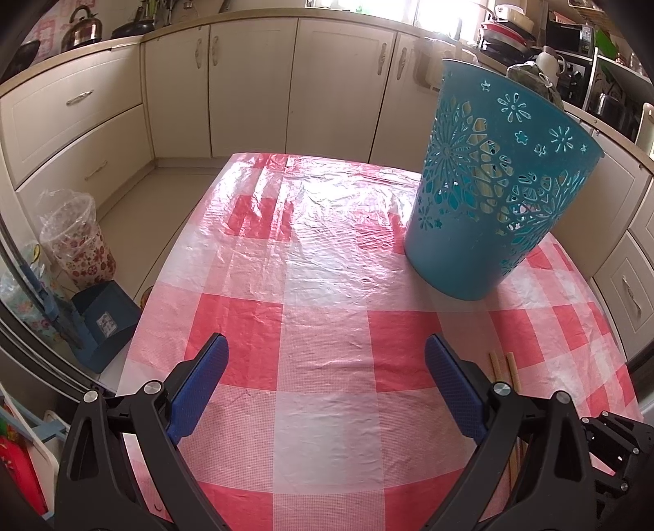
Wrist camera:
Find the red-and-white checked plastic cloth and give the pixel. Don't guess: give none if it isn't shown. 327,429
